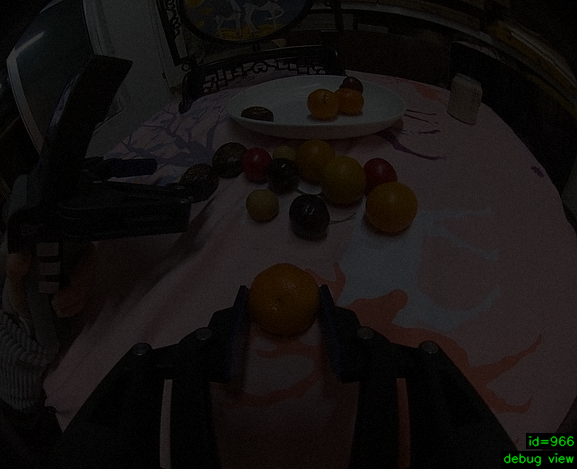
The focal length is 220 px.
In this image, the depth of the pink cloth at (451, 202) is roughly sixteen centimetres.
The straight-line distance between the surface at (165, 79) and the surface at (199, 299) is one hundred fifty-four centimetres.
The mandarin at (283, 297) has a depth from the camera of eleven centimetres.
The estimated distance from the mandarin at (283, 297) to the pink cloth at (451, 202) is seventeen centimetres.
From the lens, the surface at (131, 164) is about eighteen centimetres away.
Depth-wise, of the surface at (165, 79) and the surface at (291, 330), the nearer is the surface at (291, 330).
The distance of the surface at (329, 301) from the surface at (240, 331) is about five centimetres.
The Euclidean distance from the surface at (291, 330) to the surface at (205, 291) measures seven centimetres.
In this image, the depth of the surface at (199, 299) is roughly fourteen centimetres.
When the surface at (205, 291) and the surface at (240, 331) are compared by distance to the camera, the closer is the surface at (240, 331).
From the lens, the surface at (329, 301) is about ten centimetres away.
